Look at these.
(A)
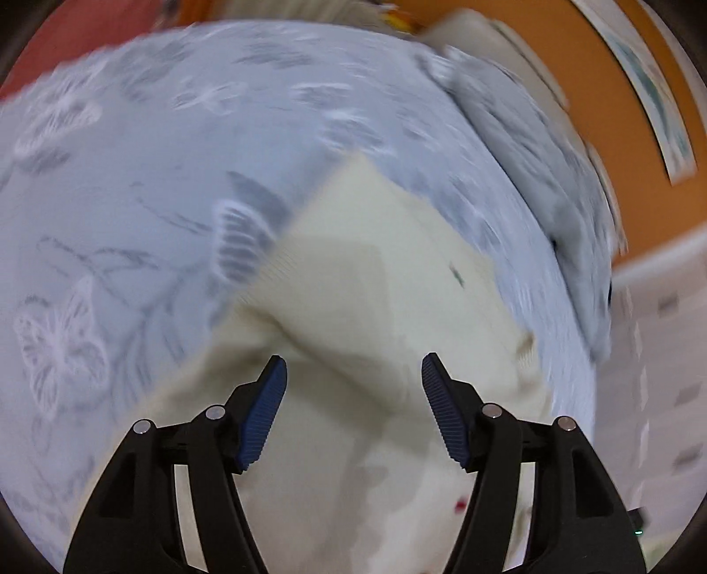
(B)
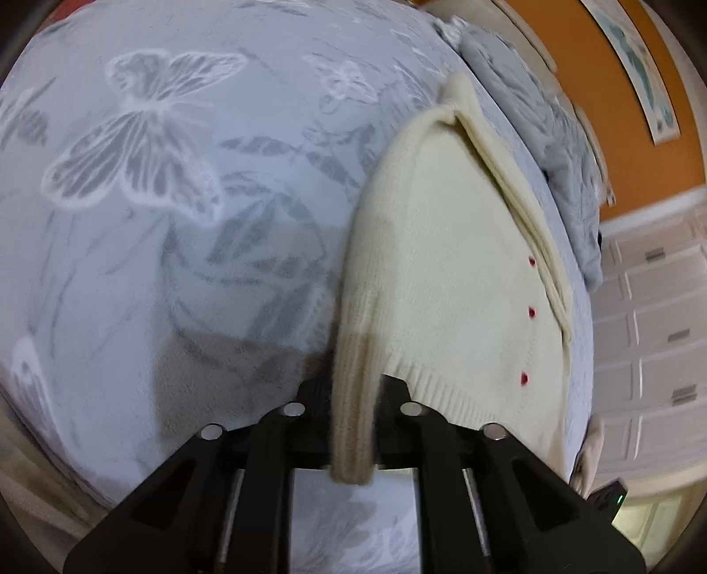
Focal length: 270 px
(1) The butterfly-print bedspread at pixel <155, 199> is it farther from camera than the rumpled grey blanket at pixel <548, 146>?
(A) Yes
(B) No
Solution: (B)
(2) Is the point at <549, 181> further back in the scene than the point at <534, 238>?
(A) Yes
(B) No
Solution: (A)
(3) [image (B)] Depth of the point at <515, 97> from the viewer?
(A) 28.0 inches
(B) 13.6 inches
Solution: (A)
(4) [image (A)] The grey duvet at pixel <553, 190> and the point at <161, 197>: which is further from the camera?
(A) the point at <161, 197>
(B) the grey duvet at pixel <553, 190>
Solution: (B)
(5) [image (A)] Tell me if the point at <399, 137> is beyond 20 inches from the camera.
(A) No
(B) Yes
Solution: (A)
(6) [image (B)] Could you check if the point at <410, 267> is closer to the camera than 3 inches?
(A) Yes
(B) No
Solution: (B)
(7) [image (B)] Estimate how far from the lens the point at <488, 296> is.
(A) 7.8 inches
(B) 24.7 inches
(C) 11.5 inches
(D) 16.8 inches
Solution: (A)
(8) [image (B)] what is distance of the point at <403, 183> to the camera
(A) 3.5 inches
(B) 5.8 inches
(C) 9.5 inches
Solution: (B)
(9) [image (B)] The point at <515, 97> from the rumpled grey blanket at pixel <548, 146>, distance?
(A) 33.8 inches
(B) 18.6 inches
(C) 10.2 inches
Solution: (C)
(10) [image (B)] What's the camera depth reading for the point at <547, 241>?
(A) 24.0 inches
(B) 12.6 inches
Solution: (B)
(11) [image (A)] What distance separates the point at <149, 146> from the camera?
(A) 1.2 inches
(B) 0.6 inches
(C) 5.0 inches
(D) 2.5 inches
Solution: (C)
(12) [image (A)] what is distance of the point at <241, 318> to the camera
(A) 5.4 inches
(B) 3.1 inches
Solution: (A)
